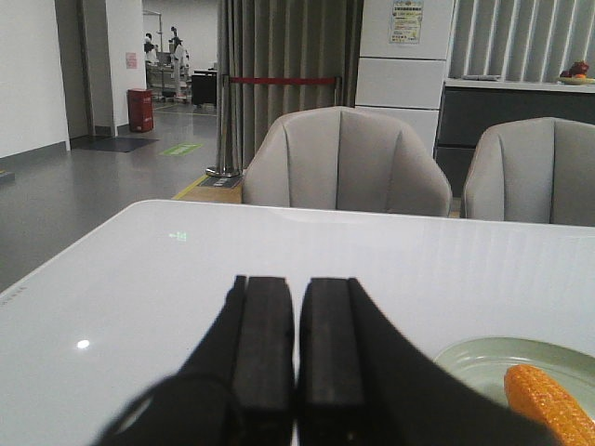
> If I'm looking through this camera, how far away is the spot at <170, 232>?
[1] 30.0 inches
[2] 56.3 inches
[1]
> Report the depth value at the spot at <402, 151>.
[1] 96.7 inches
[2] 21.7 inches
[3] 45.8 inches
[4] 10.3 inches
[3]
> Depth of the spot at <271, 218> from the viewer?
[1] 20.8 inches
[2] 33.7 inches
[2]
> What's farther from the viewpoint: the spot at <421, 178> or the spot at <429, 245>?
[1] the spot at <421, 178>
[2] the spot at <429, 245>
[1]
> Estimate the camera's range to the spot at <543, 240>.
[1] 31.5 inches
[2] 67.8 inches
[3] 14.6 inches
[1]
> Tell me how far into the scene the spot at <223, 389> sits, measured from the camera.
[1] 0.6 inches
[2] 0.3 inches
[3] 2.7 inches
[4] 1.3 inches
[3]
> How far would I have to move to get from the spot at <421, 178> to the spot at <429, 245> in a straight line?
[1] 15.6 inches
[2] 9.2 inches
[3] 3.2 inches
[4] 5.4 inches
[1]
